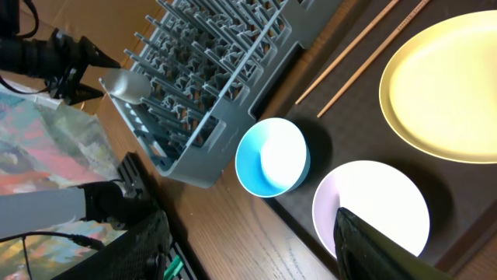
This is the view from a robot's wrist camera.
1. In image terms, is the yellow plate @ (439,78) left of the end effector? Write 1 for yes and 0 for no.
0
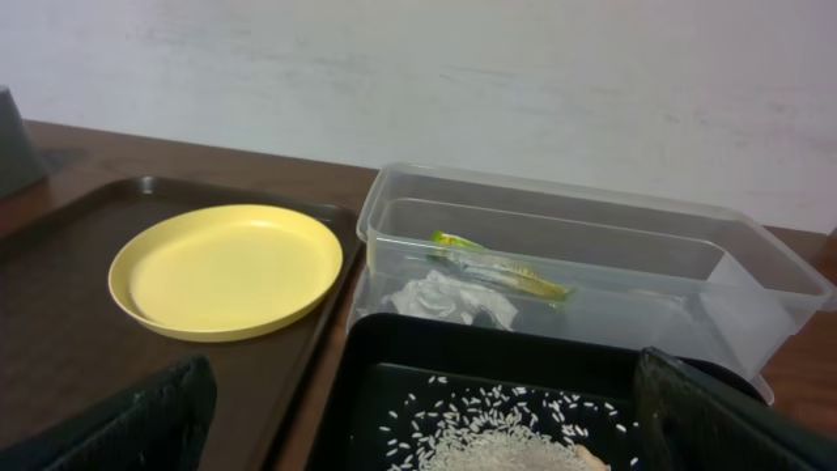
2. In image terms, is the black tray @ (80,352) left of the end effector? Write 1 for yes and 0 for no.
1
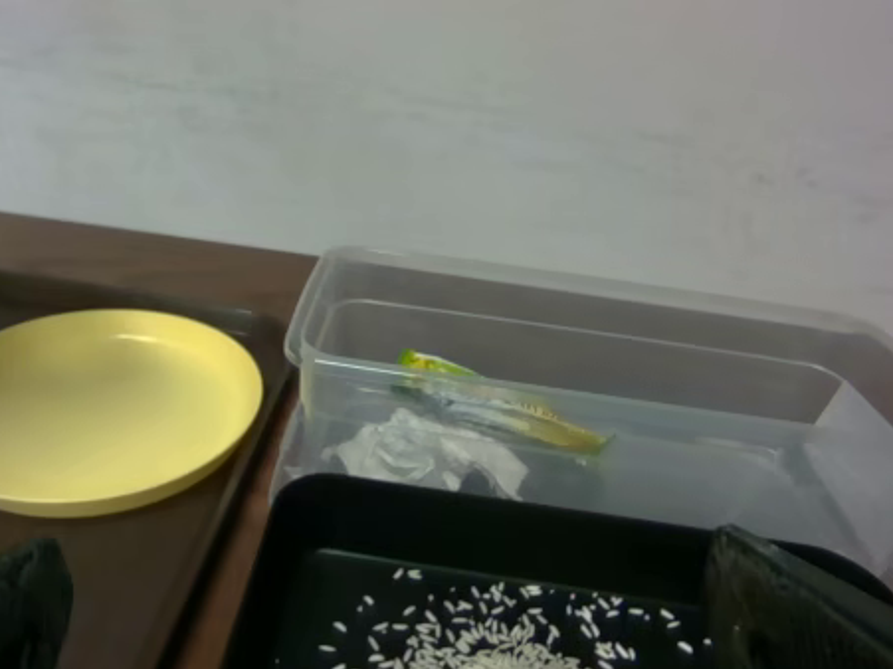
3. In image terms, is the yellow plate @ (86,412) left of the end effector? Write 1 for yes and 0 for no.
1
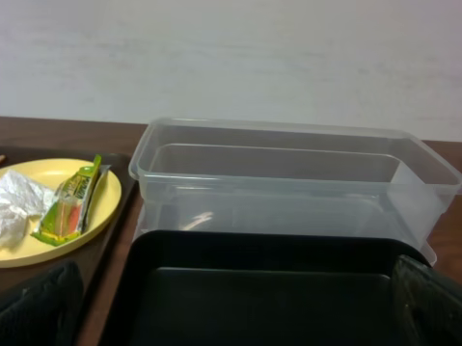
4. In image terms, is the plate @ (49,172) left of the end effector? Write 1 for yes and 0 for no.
1
